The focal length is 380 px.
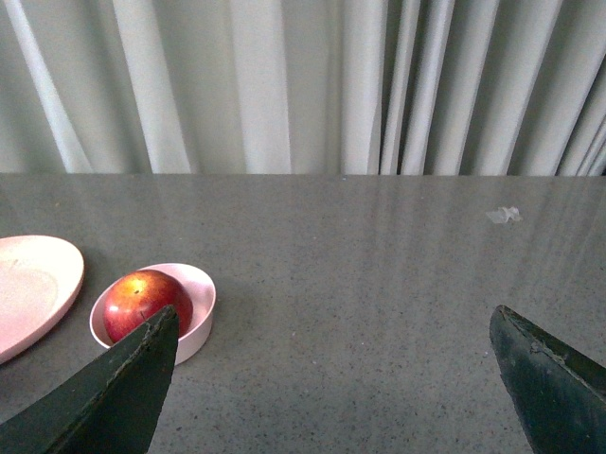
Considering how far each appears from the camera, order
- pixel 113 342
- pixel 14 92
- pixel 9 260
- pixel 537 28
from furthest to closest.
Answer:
pixel 14 92, pixel 537 28, pixel 9 260, pixel 113 342

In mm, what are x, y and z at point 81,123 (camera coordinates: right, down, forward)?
(-394, -193, 666)

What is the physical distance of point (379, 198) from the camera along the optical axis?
643 millimetres

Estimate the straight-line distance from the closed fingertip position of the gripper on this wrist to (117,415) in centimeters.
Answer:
5.4

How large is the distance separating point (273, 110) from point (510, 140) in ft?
1.36

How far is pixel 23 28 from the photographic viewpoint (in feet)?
1.86

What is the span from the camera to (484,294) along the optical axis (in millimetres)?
442

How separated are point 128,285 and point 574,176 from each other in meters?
0.78

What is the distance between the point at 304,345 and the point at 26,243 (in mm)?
396

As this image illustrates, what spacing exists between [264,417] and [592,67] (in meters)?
0.67

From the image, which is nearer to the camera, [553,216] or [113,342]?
[113,342]

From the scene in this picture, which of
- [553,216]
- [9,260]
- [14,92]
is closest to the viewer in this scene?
[9,260]

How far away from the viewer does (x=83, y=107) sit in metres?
0.65

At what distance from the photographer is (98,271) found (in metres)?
0.48

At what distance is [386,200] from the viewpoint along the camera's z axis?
636mm

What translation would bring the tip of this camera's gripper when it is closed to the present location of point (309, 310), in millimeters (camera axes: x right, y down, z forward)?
(-1, 66, 321)

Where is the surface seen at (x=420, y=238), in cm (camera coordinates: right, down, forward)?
(16.8, 1.0, 53.8)

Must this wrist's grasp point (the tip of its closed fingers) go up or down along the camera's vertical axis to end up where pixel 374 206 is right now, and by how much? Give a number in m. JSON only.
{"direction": "up", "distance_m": 0.063}

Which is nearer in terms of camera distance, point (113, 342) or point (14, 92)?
point (113, 342)

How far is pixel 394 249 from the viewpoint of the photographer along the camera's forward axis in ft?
1.69

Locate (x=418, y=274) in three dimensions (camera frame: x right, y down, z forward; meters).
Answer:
(0.145, 0.054, 0.472)

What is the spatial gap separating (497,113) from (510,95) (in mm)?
34

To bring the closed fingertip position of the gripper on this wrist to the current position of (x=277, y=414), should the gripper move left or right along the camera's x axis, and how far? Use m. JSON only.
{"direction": "left", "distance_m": 0.030}

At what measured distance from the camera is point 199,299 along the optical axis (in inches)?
16.09

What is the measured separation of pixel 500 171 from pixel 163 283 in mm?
620

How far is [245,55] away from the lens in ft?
1.97

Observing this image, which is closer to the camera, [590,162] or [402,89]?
[402,89]
